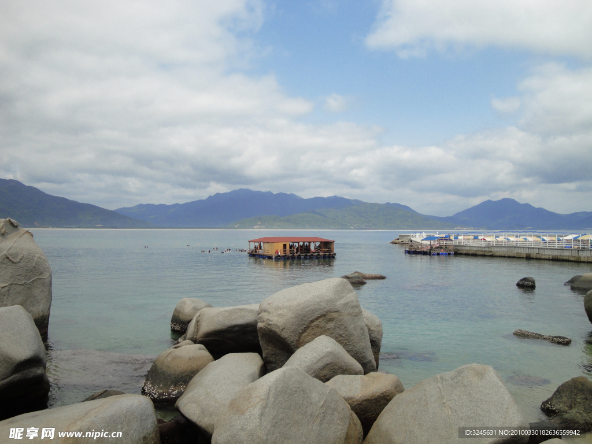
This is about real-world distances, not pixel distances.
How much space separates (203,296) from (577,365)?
2148 cm

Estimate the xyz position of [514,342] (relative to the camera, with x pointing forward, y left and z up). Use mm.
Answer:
(15570, -9131, -5043)

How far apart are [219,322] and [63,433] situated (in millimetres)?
5825

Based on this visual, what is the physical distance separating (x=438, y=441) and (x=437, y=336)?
1202 cm

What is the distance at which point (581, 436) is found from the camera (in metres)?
7.99

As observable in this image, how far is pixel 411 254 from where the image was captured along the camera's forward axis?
75375 millimetres

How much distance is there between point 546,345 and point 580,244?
5321 cm

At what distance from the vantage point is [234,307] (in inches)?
448

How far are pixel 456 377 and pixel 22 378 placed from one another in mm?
8774

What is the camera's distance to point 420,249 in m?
77.9

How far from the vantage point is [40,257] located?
14.5 meters

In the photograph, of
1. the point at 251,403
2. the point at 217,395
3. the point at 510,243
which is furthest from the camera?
the point at 510,243

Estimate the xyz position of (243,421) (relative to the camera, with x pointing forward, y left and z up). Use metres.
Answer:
(5.08, 0.72, -2.73)

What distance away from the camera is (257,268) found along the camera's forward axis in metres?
48.5

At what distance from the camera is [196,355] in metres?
9.57

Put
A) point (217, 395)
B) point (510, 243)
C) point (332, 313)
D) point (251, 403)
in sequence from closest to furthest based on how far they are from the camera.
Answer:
point (251, 403)
point (217, 395)
point (332, 313)
point (510, 243)

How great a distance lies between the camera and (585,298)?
621 inches

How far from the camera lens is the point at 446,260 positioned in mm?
61031

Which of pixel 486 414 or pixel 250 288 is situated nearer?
pixel 486 414

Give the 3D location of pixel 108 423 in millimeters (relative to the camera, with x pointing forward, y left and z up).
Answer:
(5578, 2812, -3020)

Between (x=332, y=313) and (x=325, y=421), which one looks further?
(x=332, y=313)

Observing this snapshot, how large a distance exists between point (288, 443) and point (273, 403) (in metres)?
0.56

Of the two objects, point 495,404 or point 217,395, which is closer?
point 495,404
